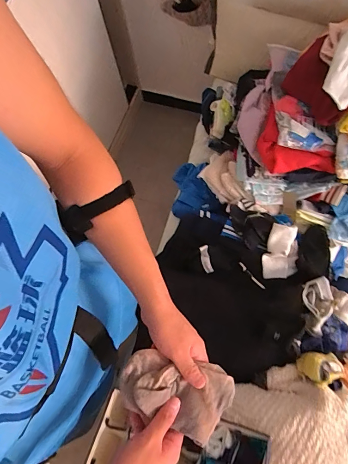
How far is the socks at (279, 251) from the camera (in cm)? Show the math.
Opposite edges: (278, 223), (278, 279)
True span ≈ 14.4 cm
Span in the image = 279 - 223 = 56 px
Focal length ≈ 310 px
Depth = focal length · true span / span in the image = 310 · 14.4 / 56 = 79.7 cm
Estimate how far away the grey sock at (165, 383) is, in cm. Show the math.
Opposite edges: (124, 366), (223, 412)
True span ≈ 14.2 cm
Span in the image = √((223 - 124)² + (412 - 366)²) = 109 px
Depth = focal length · true span / span in the image = 310 · 14.2 / 109 = 40.4 cm
